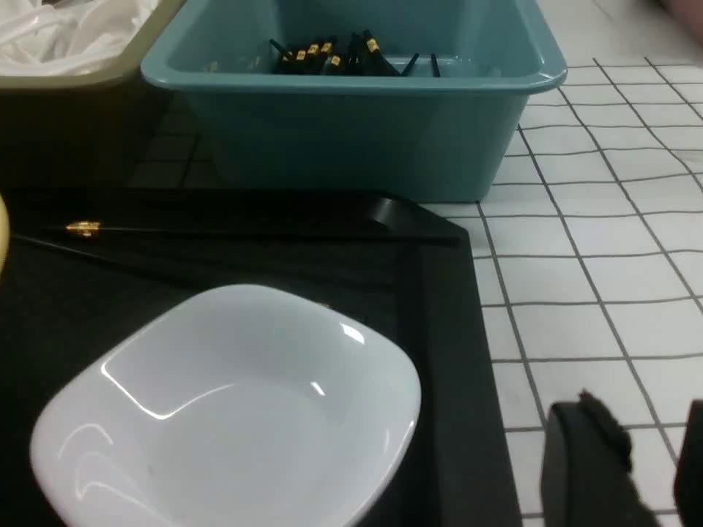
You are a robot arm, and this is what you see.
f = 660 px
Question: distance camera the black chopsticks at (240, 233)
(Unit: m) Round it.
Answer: 0.39 m from the camera.

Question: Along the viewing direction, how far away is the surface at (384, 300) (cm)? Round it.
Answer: That's 34 cm.

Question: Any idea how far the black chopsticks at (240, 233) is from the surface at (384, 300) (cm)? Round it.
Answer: Looks like 10 cm.

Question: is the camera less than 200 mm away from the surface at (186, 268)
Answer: no

